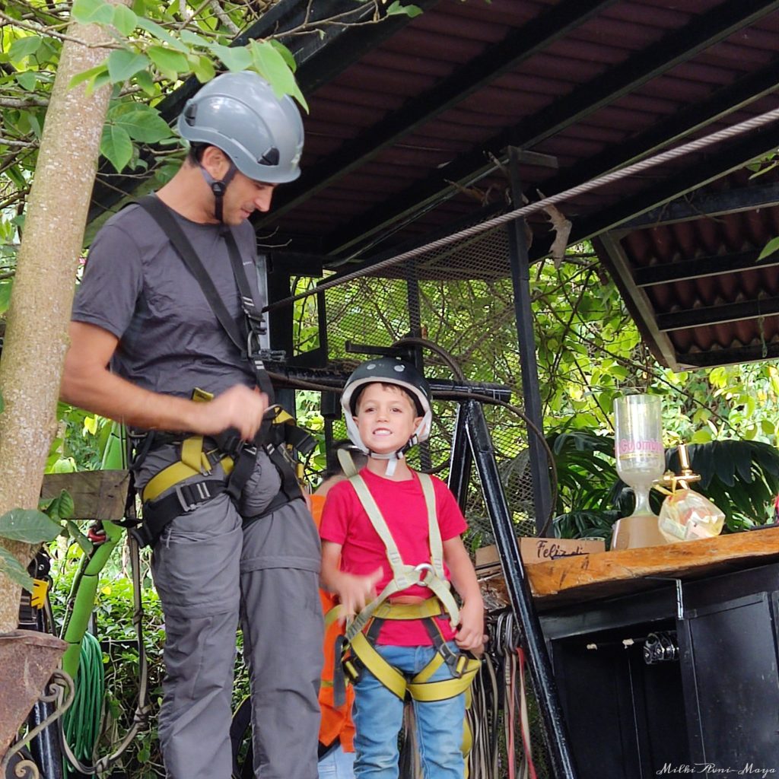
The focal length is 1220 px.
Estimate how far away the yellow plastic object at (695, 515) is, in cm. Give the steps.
Edge pixels: (658, 515), (724, 515)
Actual span ≈ 21.8 cm
Apparent span = 724 - 658 = 66 px
Distance from the camera = focal length × actual span / apparent span = 1220 × 21.8 / 66 = 403.0 cm
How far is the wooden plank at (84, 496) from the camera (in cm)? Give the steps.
Edge pixels: (40, 495), (127, 495)
Actual span ≈ 24.6 cm
Apparent span = 127 - 40 = 87 px
Distance from the camera = focal length × actual span / apparent span = 1220 × 24.6 / 87 = 345.0 cm
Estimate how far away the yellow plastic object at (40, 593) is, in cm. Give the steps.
Edge pixels: (41, 579), (36, 609)
Actual span ≈ 8.3 cm
Apparent span = √((41 - 36)² + (609 - 579)²) = 30 px
Distance from the camera = focal length × actual span / apparent span = 1220 × 8.3 / 30 = 337.5 cm
